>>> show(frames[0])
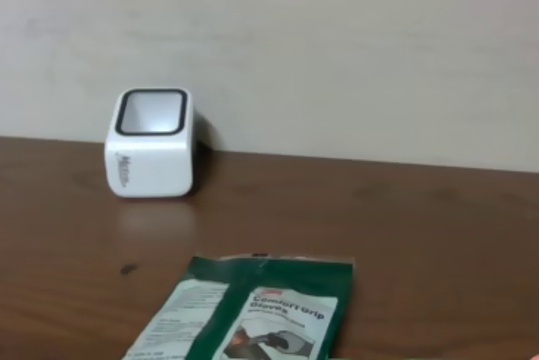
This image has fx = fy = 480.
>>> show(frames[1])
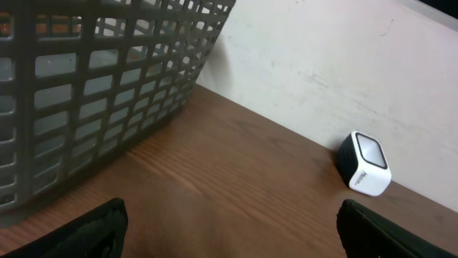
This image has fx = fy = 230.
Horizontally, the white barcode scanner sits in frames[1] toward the right.
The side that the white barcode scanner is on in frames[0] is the left.
